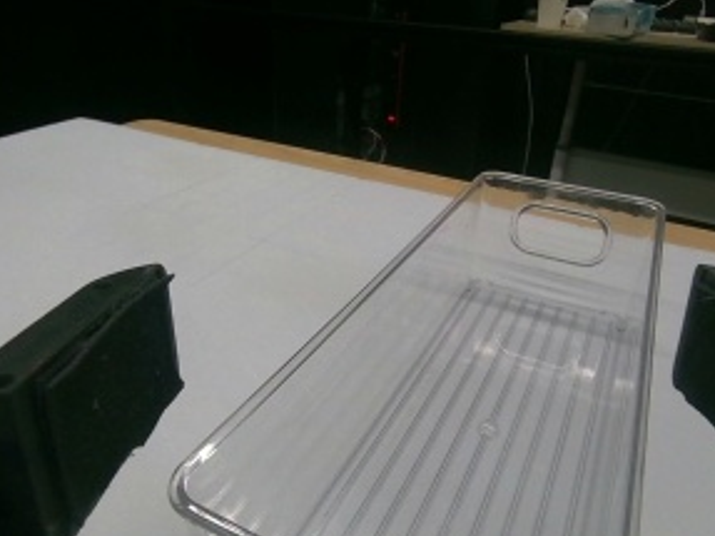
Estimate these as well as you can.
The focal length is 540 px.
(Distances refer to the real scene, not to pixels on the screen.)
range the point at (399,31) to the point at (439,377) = 1.08 m
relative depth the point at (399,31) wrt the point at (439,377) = 0.92 m
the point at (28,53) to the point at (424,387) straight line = 1.34 m
